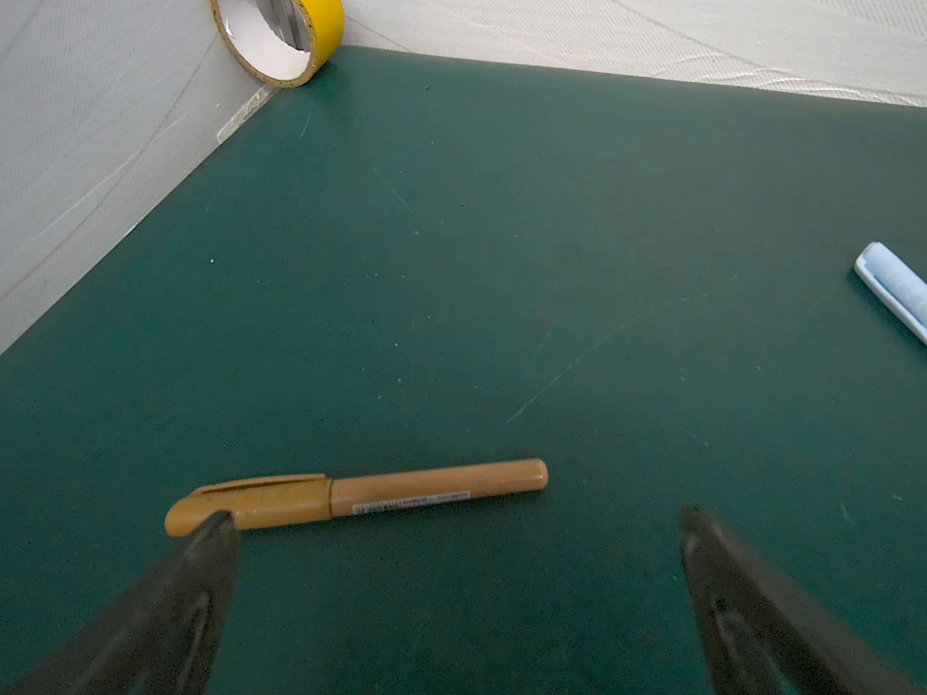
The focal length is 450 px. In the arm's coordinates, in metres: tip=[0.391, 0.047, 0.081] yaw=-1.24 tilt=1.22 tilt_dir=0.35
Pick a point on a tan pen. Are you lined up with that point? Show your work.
Tan pen: at (301, 497)
Going straight down, the gripper lands at: (460, 614)
Error right in the image ≈ -0.057 m
Error up in the image ≈ 0.032 m
Image right, in the arm's axes = (cos(yaw), sin(yaw)) = (cos(-1.24), sin(-1.24)) = (0.325, -0.946)
Image up, in the arm's axes = (-sin(yaw), cos(yaw)) = (0.946, 0.325)
Move = error right × image right + error up × image up = -0.057 × (0.325, -0.946) + 0.032 × (0.946, 0.325) = (0.012, 0.064) m
New position = tip + move = (0.391, 0.047) + (0.012, 0.064) = (0.403, 0.111) m
Length of the move = √(0.012² + 0.064²) = 0.065 m
Lined up (within 0.02 m)? 0.065 ≥ 0.02, so no
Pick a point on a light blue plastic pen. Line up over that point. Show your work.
Light blue plastic pen: at (905, 293)
Going straight down, the gripper lands at: (460, 614)
Error right in the image ≈ 0.214 m
Error up in the image ≈ 0.114 m
Image right, in the arm's axes = (cos(yaw), sin(yaw)) = (cos(-1.24), sin(-1.24)) = (0.325, -0.946)
Image up, in the arm's axes = (-sin(yaw), cos(yaw)) = (0.946, 0.325)
Move = error right × image right + error up × image up = 0.214 × (0.325, -0.946) + 0.114 × (0.946, 0.325) = (0.177, -0.165) m
New position = tip + move = (0.391, 0.047) + (0.177, -0.165) = (0.568, -0.118) m
Length of the move = √(0.177² + (-0.165)²) = 0.242 m
Lined up before the move (within 0.02 m)? 0.242 ≥ 0.02, so no
